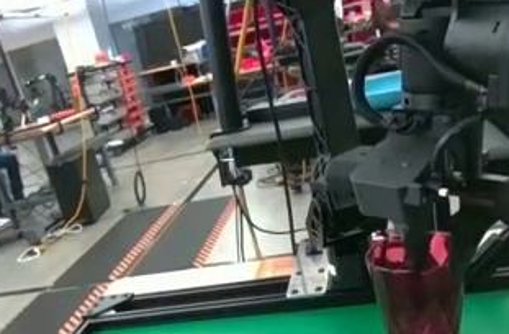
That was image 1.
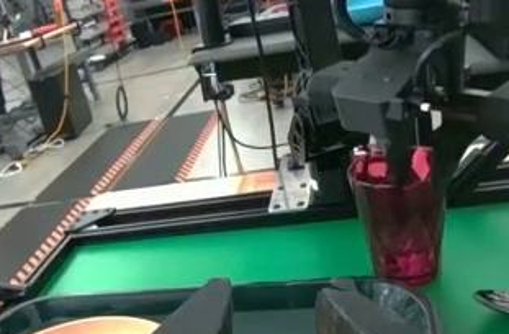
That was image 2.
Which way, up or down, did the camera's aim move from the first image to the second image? down
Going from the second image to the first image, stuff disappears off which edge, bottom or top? bottom
